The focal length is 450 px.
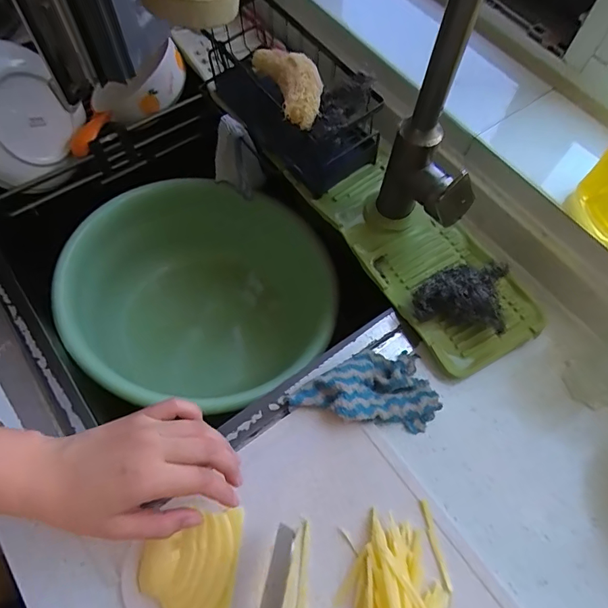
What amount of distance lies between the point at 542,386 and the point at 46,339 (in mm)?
497

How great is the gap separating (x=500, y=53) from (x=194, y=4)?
420 mm

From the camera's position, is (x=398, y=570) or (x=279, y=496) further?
(x=279, y=496)

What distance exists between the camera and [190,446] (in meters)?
0.34

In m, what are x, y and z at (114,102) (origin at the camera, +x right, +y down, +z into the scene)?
(-0.245, -0.260, 0.586)

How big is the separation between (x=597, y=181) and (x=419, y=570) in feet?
1.28

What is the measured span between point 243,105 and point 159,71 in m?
0.11

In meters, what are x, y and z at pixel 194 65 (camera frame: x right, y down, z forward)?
(-0.155, -0.337, 0.642)

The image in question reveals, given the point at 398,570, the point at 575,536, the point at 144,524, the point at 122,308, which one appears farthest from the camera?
the point at 122,308

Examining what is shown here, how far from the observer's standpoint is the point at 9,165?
54.9cm

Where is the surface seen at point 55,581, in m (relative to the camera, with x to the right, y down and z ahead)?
(-0.199, 0.222, 0.363)

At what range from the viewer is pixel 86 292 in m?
0.55

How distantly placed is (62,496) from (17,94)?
1.515 ft

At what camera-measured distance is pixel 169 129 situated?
2.090 ft

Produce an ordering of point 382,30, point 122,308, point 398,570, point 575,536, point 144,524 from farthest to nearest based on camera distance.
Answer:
1. point 382,30
2. point 122,308
3. point 575,536
4. point 398,570
5. point 144,524

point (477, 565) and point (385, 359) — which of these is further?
point (385, 359)

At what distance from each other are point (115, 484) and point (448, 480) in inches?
11.24

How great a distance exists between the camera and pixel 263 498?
1.304 feet

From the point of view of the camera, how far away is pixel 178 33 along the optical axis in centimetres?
59.9

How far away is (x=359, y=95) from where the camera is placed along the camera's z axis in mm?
465

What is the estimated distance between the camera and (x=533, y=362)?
46.9cm

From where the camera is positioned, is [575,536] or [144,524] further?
[575,536]

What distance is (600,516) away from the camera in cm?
40.4
